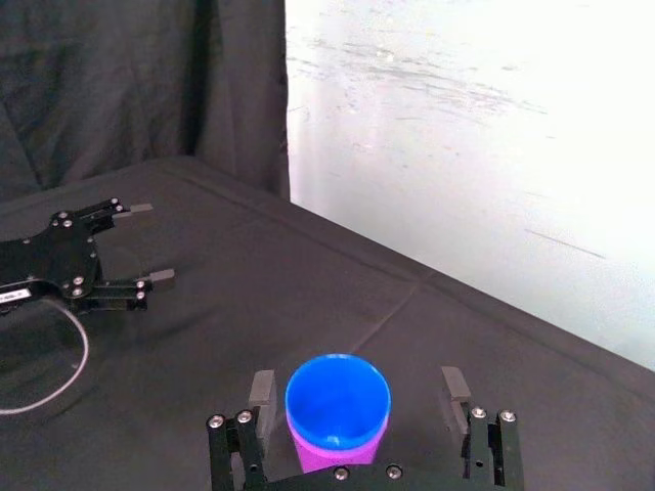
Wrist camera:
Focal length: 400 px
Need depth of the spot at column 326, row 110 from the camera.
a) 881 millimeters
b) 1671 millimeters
a) 881 millimeters
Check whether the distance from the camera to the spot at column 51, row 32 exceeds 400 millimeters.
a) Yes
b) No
a) Yes
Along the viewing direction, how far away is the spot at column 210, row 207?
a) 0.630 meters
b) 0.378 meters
a) 0.630 meters
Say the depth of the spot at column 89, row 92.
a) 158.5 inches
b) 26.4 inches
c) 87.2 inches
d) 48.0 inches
b) 26.4 inches
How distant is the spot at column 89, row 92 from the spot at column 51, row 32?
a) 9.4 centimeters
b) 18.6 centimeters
a) 9.4 centimeters
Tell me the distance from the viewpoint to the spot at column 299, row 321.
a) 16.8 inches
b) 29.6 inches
a) 16.8 inches
